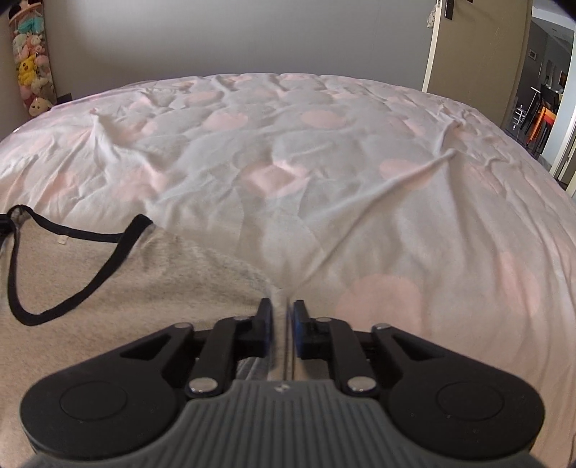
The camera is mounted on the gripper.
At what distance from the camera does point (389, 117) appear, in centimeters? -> around 42.7cm
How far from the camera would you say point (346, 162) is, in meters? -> around 0.293m
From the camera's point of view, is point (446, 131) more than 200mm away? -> yes
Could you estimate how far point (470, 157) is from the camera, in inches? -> around 13.3in
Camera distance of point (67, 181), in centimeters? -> around 27.0cm
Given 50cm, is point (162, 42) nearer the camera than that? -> no
